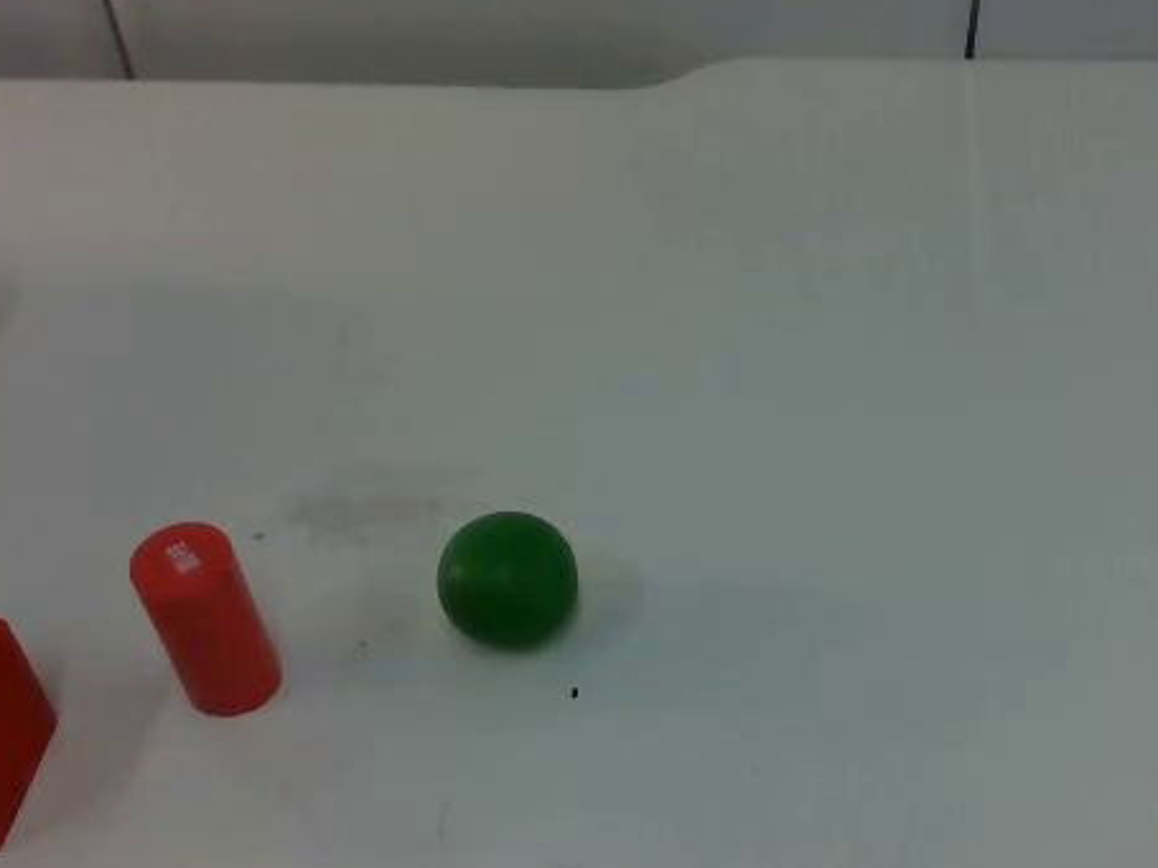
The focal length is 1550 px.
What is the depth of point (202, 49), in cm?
73.8
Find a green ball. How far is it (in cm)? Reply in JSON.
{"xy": [505, 576], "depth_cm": 47.5}
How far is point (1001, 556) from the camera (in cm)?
52.8
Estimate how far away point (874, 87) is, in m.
0.720
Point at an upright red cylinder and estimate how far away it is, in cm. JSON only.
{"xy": [204, 619], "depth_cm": 44.6}
